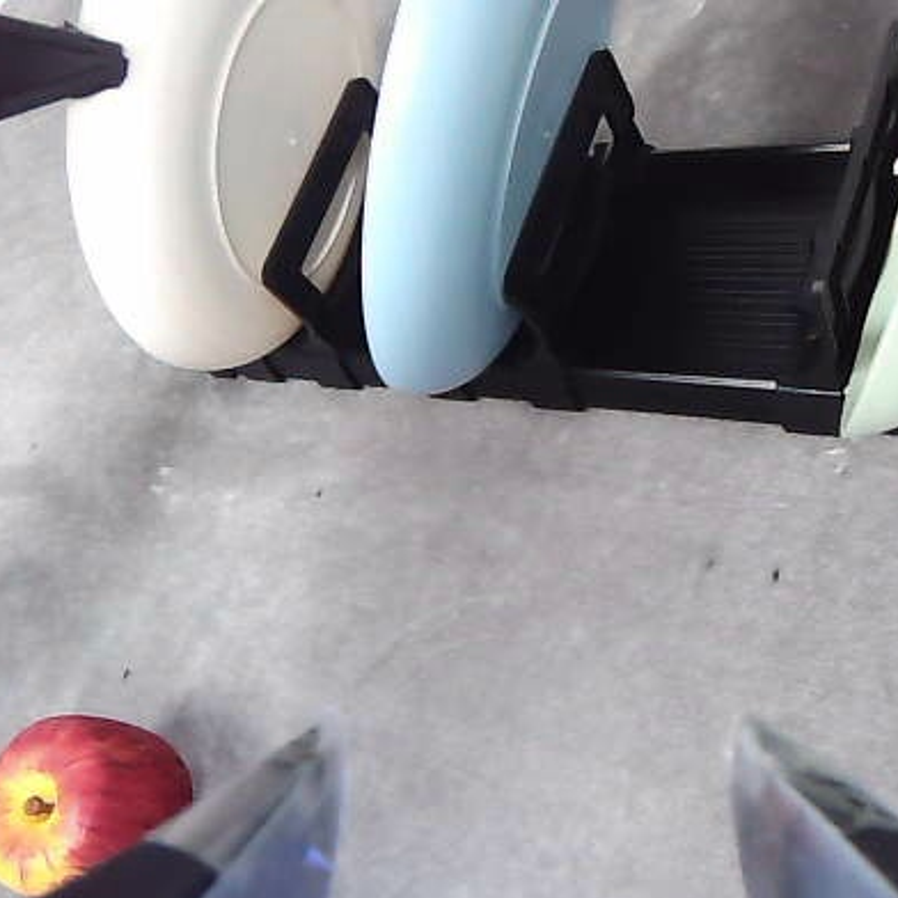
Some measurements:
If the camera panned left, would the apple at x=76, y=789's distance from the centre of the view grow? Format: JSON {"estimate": "no"}
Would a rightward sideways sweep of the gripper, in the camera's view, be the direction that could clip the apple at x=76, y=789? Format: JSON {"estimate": "no"}
